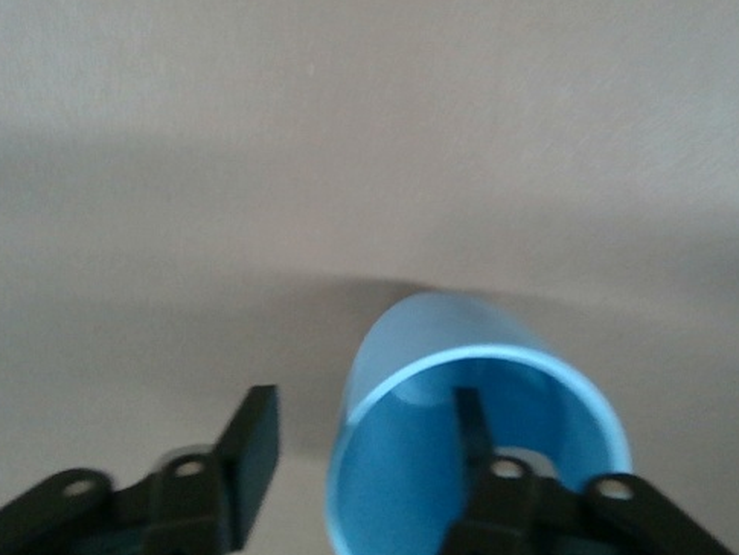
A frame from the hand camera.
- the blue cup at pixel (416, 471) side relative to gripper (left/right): right
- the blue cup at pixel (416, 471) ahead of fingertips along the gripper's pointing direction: 0.038 metres
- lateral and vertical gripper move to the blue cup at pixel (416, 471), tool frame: right 0.016 metres; down 0.029 metres
